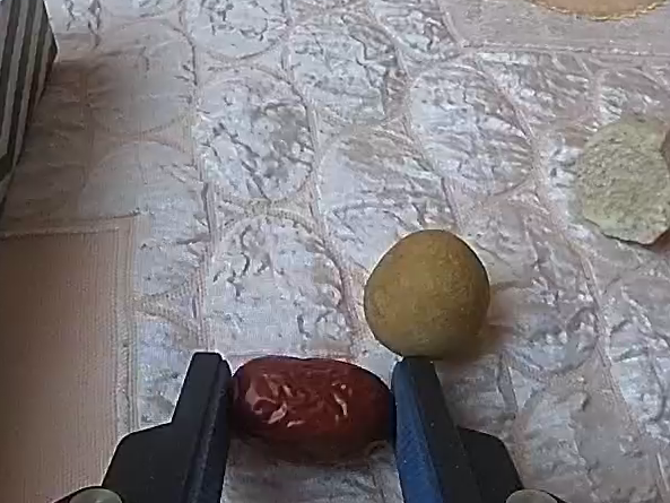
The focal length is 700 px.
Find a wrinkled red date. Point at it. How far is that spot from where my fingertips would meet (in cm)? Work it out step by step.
Where the fingertips would meet: pixel (304, 394), depth ≈ 13.1 cm
Wrinkled red date: pixel (325, 405), depth ≈ 11.4 cm
Ahead = object depth - fingertip depth = 11.4 - 13.1 = -1.7 cm
Right of the fingertips ≈ 0.4 cm
Down from the fingertips ≈ -0.3 cm
Straight-line distance = sqrt(ahead^2 + right^2 + down^2) = sqrt((-1.7)^2 + 0.4^2 + (-0.3)^2) = 1.8 cm
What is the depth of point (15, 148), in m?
0.15
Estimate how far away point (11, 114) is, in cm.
14.9
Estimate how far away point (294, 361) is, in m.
0.12
